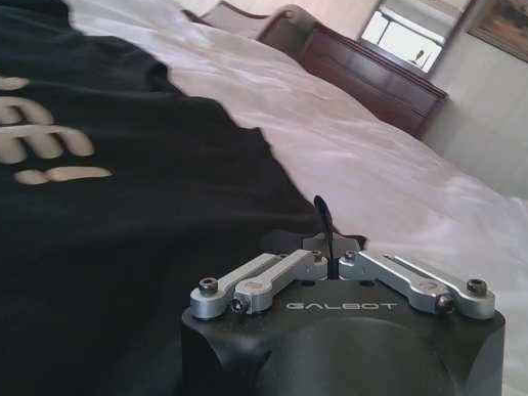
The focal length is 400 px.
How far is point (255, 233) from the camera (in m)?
0.280
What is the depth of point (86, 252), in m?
0.195
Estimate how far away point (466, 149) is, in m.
3.211
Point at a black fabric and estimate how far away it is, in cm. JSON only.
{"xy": [95, 260], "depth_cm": 19.4}
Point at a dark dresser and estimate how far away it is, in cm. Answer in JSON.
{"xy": [398, 96], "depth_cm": 290.0}
